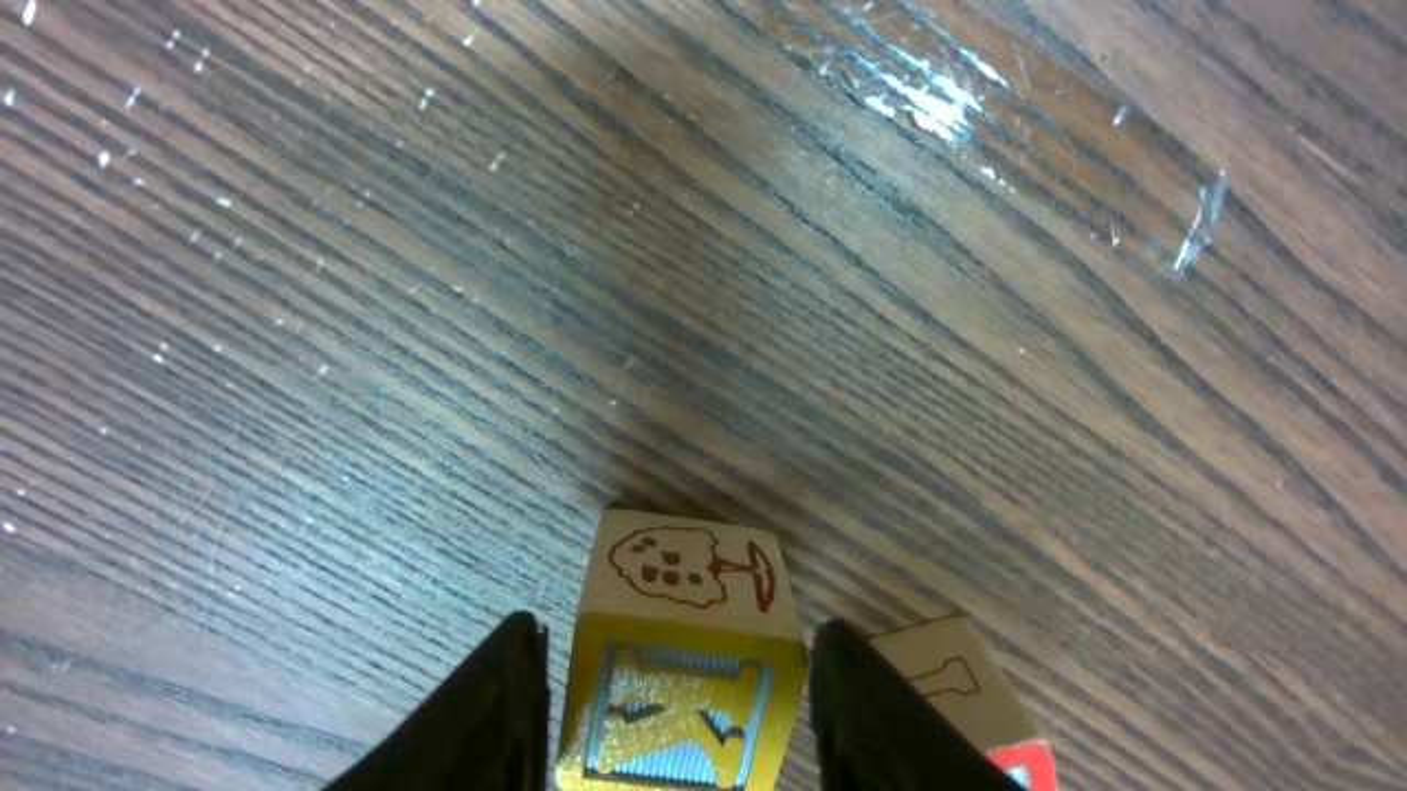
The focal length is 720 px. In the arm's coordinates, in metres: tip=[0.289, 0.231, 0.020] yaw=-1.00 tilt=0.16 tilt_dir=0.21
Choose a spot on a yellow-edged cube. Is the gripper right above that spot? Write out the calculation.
Yellow-edged cube: pixel (687, 680)
Going straight down, the gripper lands at: (695, 654)
Error right in the picture ≈ -0.001 m
Error up in the picture ≈ -0.002 m
Picture right, in the arm's axes = (cos(yaw), sin(yaw)) = (cos(-1.00), sin(-1.00)) = (0.540, -0.841)
Picture up, in the arm's axes = (-sin(yaw), cos(yaw)) = (0.841, 0.540)
Move = error right × picture right + error up × picture up = -0.001 × (0.540, -0.841) + (-0.002) × (0.841, 0.540) = (-0.002, 0.000) m
Target = tip + move = (0.289, 0.231) + (-0.002, 0.000) = (0.287, 0.231) m
Length of the move = √((-0.002)² + 0.000²) = 0.002 m
Lined up (within 0.02 m)? 0.002 < 0.02, so yes
